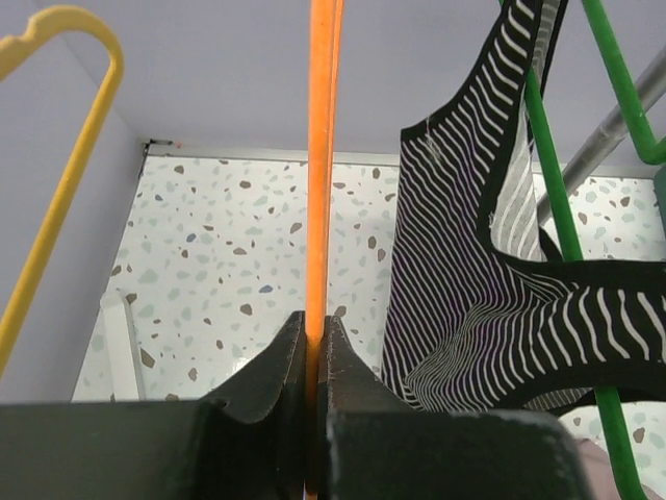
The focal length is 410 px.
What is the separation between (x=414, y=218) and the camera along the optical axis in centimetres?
38.9

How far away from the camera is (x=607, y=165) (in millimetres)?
623

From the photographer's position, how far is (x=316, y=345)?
0.360 ft

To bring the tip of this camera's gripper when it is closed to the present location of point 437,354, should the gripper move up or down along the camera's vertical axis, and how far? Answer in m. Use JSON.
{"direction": "down", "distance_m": 0.060}

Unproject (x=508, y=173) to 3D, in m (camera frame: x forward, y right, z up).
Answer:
(0.252, 0.105, 0.050)

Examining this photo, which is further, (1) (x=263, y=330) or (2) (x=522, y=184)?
(1) (x=263, y=330)

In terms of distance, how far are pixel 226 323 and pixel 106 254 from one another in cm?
21.9

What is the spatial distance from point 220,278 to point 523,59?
1.555ft

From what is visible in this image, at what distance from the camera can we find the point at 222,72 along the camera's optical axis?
53.8cm

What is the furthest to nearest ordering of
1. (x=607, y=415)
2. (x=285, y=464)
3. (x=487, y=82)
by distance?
(x=487, y=82) → (x=607, y=415) → (x=285, y=464)

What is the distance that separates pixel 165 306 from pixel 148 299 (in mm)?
30

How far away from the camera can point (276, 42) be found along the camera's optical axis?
487 mm

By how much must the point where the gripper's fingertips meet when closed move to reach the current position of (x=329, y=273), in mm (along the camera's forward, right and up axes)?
(434, -7, -4)

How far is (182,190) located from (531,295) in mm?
574

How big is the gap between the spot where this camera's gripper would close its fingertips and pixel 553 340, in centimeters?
11.4

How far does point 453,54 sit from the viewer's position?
18.95 inches

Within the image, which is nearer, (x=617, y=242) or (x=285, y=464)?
(x=285, y=464)

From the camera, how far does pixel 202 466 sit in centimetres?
3.4

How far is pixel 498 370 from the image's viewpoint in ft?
0.750

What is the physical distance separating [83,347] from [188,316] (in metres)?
0.152

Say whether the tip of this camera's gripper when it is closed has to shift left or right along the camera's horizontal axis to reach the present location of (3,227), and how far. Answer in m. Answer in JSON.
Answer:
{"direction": "left", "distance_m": 0.370}

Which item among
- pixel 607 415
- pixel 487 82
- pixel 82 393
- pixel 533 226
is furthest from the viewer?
pixel 82 393

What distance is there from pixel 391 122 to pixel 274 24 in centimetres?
21.2

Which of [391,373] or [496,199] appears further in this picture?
[391,373]

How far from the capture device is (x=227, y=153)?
0.670 m

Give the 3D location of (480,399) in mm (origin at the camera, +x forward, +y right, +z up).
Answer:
(251, 87, -91)

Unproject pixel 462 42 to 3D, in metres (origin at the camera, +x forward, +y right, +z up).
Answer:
(0.465, 0.142, 0.244)
